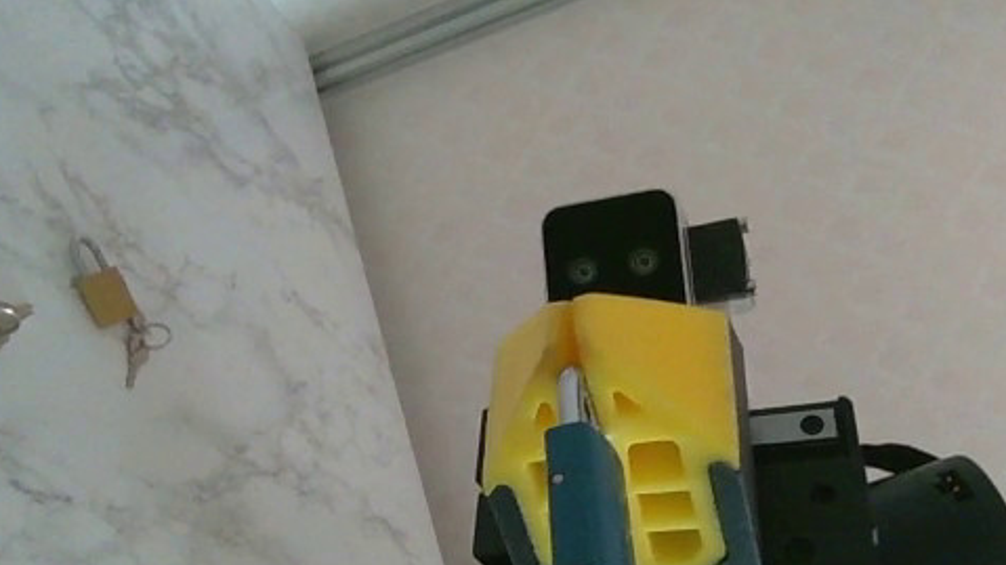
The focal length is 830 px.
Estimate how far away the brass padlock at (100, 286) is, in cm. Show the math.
Physical size ≈ 4.3 cm
Edges: (75, 242), (122, 322)
Size in pixels = √((122 − 75)² + (322 − 242)²) = 93 px
Depth = focal length × physical size / size in pixels = 830 × 4.3 / 93 = 38.4 cm
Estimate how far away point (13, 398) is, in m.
0.310
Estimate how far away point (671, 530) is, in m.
0.164
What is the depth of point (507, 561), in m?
0.218
